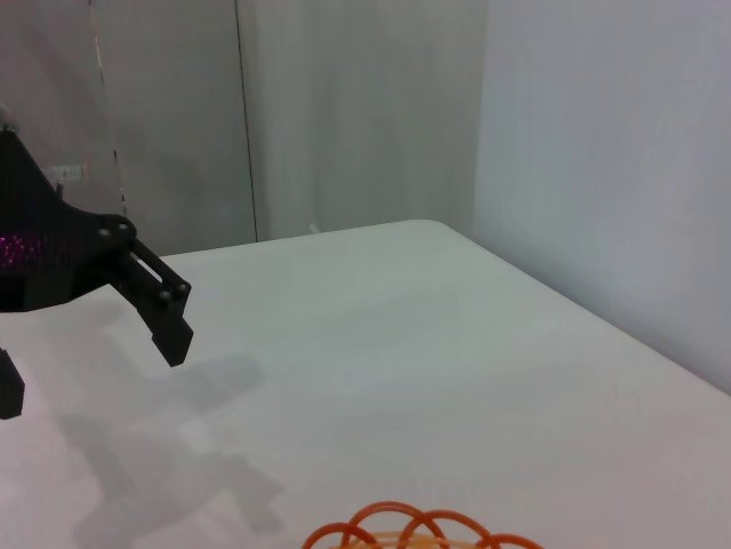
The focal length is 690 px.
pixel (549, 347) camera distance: 54.8 centimetres
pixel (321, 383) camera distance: 49.4 centimetres
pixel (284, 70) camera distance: 139.5 centimetres
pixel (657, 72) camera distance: 52.9 centimetres
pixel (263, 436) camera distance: 44.0 centimetres
